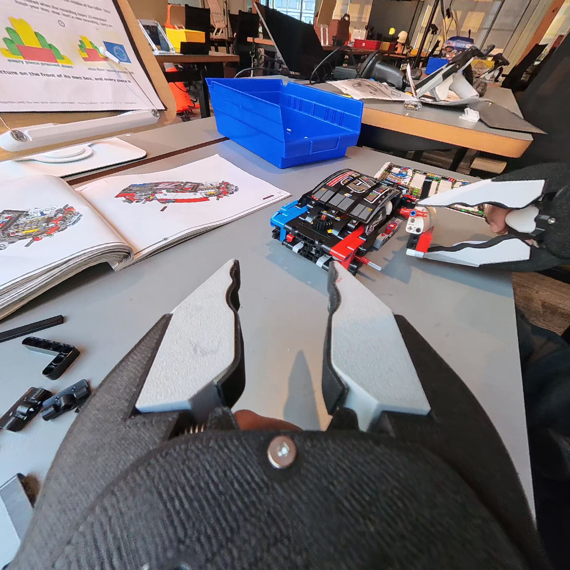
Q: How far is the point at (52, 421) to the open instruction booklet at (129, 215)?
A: 9.0 inches
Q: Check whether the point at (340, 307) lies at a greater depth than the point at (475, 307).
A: No
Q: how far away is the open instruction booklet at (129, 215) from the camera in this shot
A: 11.6 inches
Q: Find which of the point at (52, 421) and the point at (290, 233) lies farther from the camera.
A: The point at (290, 233)
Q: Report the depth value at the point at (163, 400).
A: 2.5 inches
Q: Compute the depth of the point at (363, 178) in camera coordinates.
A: 11.2 inches
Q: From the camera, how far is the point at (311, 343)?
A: 8.0 inches
